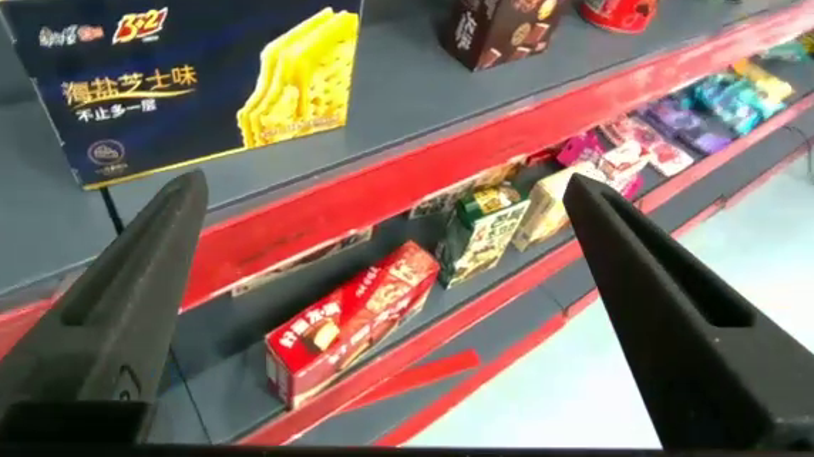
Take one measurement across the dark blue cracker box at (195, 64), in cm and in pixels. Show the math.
Real span ≈ 15.2 cm
Opposite edges: (27, 74), (353, 56)
Span in the image = sqrt((353 - 27)^2 + (74 - 56)^2) = 326 px
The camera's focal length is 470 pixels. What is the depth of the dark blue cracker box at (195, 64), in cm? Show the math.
Depth = focal length * real span / span in the image = 470 * 15.2 / 326 = 21.9 cm
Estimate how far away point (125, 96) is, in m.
0.22
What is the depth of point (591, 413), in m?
1.16
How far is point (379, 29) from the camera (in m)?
0.38
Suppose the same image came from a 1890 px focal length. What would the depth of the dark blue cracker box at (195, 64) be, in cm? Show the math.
Depth = focal length * real span / span in the image = 1890 * 15.2 / 326 = 88.1 cm
